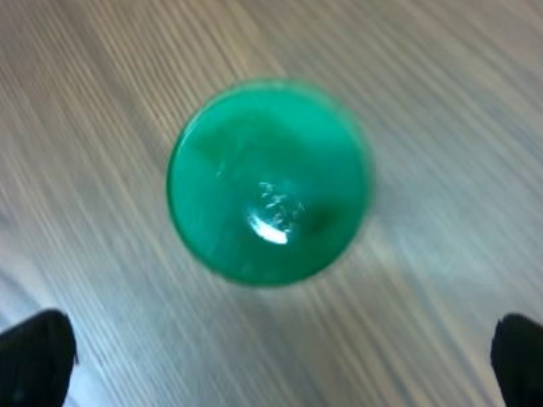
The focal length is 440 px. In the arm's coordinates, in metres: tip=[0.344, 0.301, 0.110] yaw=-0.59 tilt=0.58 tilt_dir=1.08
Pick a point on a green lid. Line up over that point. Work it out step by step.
Green lid: pixel (270, 164)
Spot straight below the gripper: (301, 281)
Gap right in the image ≈ -0.007 m
Gap up in the image ≈ 0.042 m
Image right, in the arm's axes = (cos(yaw), sin(yaw)) = (cos(-0.59), sin(-0.59)) = (0.831, -0.556)
Image up, in the arm's axes = (-sin(yaw), cos(yaw)) = (0.556, 0.831)
Move = gap right × image right + gap up × image up = -0.007 × (0.831, -0.556) + 0.042 × (0.556, 0.831) = (0.018, 0.039) m
Goal = tip + move = (0.344, 0.301) + (0.018, 0.039) = (0.362, 0.340) m
Length of the move = √(0.018² + 0.039²) = 0.043 m
Lined up before moving (within 0.02 m)? 0.043 ≥ 0.02, so no
